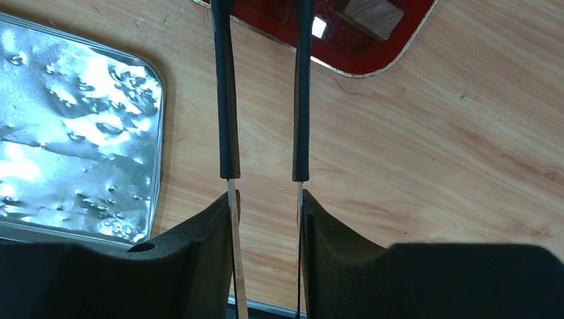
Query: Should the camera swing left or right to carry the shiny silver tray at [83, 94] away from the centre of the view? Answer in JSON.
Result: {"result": "right"}
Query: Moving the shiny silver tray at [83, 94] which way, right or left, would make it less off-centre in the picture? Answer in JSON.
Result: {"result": "right"}
